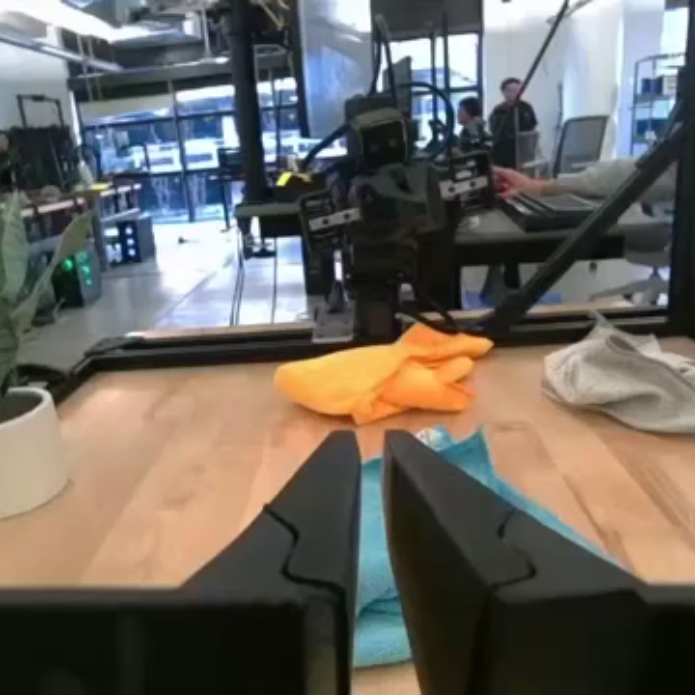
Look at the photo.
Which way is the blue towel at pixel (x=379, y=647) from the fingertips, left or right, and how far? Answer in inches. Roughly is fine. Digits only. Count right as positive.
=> +1
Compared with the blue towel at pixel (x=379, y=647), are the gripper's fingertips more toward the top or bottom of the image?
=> top
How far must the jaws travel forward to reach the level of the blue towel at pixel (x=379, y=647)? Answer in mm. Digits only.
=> 154
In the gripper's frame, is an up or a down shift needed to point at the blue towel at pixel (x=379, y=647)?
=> down
